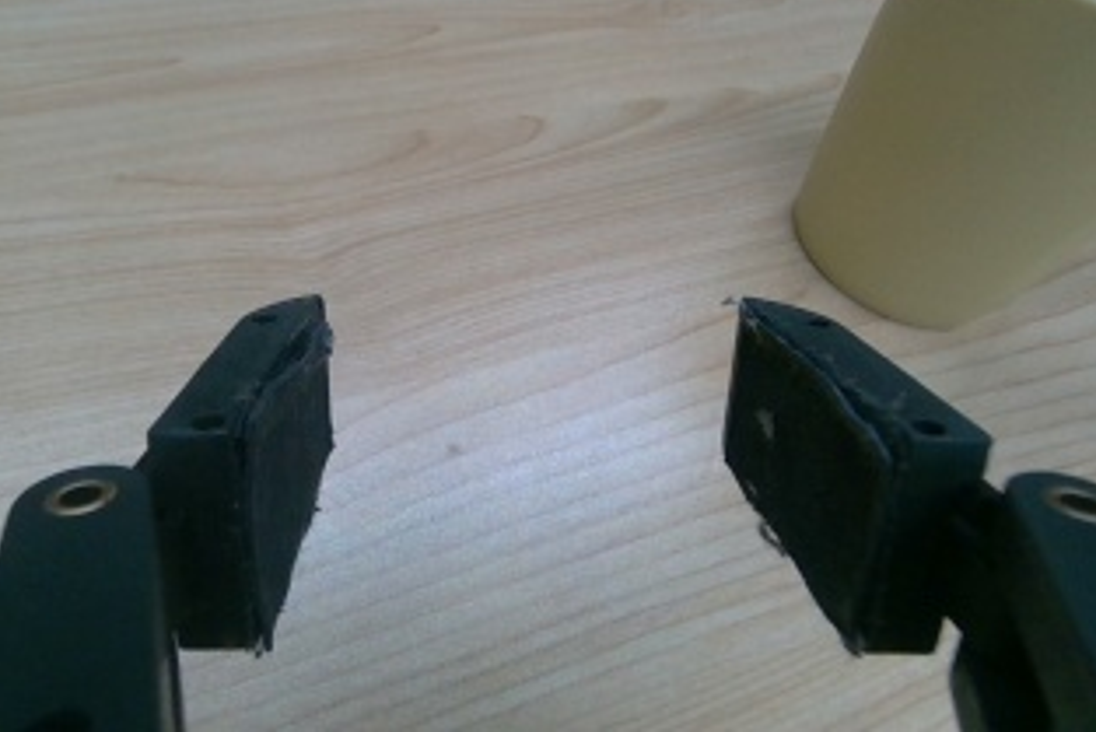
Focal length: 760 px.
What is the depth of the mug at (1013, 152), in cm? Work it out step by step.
Actual size ≈ 7.6 cm
Opposite edges: (881, 16), (1095, 237)
Size in pixels = √((1095 − 881)² + (237 − 16)²) = 308 px
Depth = focal length × actual size / size in pixels = 760 × 7.6 / 308 = 18.8 cm
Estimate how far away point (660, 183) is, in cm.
25.5
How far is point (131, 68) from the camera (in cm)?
26.4
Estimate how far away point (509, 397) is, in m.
0.198
